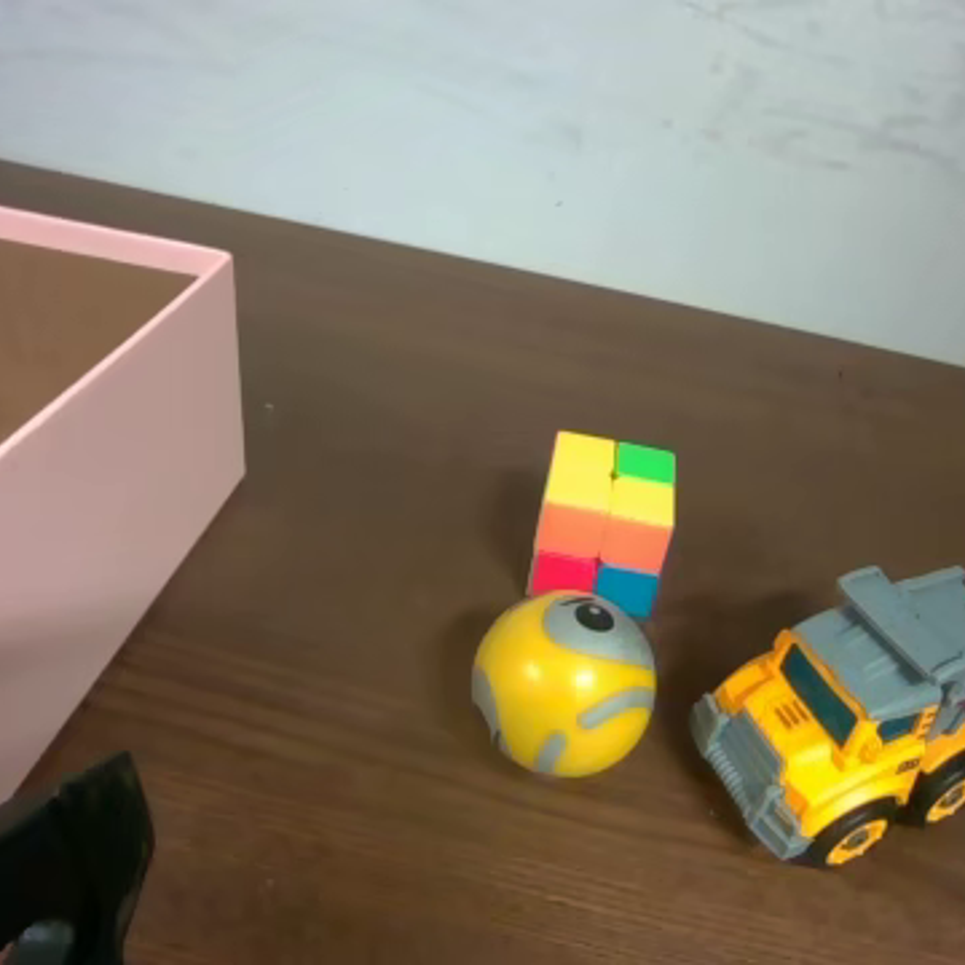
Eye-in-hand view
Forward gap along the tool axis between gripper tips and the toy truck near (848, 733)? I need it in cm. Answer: 12.6 cm in the pointing direction.
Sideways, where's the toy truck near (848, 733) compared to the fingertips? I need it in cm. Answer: That's 8.0 cm to the right.
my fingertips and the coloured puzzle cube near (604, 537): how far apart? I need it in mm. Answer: approx 230 mm
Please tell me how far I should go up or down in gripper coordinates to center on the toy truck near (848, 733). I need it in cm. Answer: In gripper coordinates, the vertical correction needed to align with the toy truck near (848, 733) is 9.9 cm down.
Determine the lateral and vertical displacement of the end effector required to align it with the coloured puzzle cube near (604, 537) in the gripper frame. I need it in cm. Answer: Move 1.2 cm to the right and 8.3 cm down.
